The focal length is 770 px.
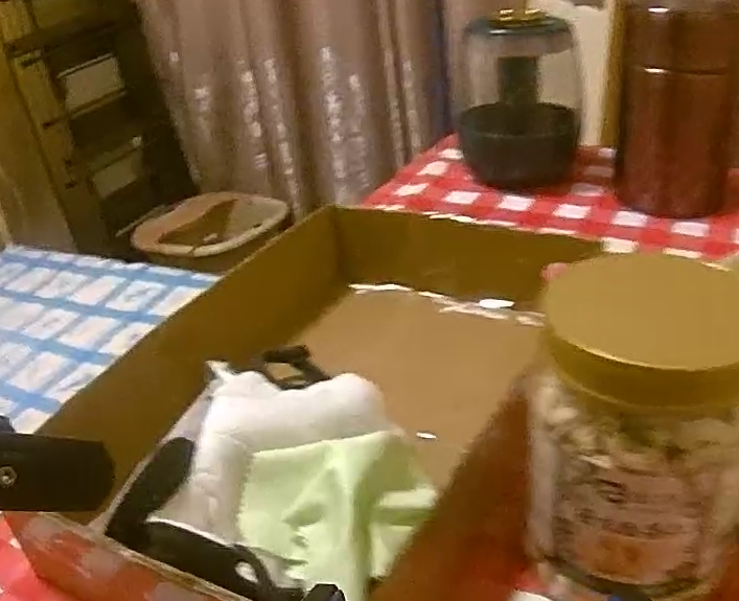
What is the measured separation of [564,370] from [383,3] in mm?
1658

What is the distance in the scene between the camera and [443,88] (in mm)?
1840

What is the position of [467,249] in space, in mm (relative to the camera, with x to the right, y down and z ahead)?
(68, -36, 545)

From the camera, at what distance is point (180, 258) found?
2.013 m

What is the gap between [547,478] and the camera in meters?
0.301

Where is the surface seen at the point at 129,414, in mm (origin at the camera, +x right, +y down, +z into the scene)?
(-137, 61, 426)

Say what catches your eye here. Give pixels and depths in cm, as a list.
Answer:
- gold-lidded jar (645, 424): 26.1 cm

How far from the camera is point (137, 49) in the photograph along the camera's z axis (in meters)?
2.283

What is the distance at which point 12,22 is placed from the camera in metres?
1.903

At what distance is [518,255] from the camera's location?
52.8 centimetres

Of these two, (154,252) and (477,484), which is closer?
(477,484)

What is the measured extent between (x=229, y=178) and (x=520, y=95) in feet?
5.780

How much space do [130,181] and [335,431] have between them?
7.056ft

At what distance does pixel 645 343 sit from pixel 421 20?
1.634 metres

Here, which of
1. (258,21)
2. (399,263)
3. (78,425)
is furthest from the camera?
(258,21)

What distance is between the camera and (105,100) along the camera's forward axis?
2248 millimetres

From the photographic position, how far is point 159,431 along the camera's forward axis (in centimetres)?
44.8

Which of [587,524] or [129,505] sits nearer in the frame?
[587,524]
